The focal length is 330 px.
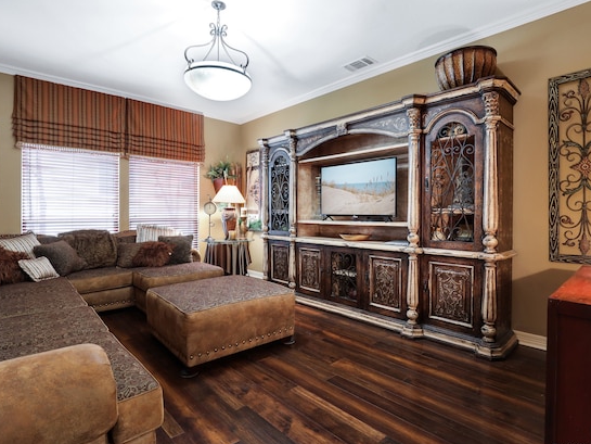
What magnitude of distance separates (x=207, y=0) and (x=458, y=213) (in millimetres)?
2660

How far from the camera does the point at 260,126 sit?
5471 mm

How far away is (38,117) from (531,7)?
5.21 meters

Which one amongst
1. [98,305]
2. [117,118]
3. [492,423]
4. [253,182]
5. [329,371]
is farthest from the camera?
[253,182]

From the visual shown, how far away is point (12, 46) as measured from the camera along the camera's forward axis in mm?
3303

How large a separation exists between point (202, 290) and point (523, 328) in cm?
273

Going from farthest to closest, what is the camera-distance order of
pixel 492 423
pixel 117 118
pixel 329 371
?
pixel 117 118 → pixel 329 371 → pixel 492 423

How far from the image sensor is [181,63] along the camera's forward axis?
3663mm

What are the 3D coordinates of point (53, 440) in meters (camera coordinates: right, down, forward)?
(-0.75, 0.67, 1.02)

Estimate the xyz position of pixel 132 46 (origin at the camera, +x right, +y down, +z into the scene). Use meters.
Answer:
(-1.62, -1.75, 3.27)

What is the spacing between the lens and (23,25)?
9.60ft

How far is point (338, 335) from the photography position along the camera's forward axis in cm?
299

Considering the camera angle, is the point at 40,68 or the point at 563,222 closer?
the point at 563,222

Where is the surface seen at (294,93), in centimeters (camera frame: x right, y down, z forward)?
(-1, -180, 461)

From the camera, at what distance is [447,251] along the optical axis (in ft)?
9.04

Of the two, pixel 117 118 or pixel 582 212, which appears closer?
pixel 582 212

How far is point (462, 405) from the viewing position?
6.26 ft

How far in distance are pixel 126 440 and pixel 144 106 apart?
4569mm

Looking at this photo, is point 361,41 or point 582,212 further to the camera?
point 361,41

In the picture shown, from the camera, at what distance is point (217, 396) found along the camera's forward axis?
203 cm

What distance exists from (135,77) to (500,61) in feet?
13.0

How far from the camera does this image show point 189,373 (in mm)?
2273

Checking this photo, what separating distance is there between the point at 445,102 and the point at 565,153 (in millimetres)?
995
